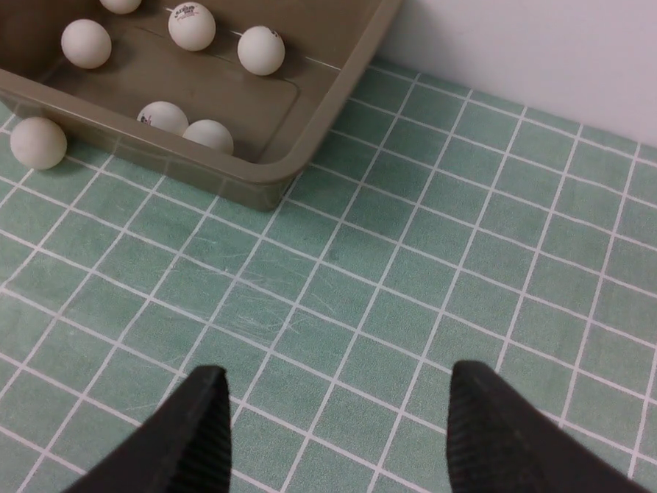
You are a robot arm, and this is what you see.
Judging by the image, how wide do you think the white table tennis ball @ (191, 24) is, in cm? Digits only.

4.1

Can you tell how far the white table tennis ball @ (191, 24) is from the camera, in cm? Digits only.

58.5

